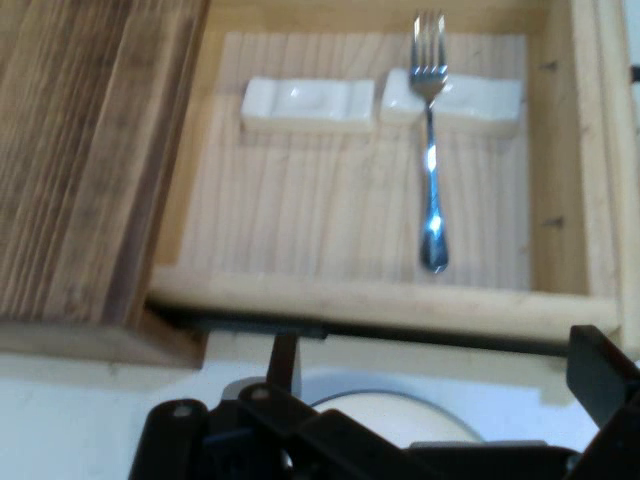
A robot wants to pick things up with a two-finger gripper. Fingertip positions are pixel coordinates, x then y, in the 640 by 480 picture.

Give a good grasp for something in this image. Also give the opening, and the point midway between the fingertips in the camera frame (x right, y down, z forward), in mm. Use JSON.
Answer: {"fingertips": [[304, 143], [314, 78]], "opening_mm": 63, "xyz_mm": [-9, -106, 494]}

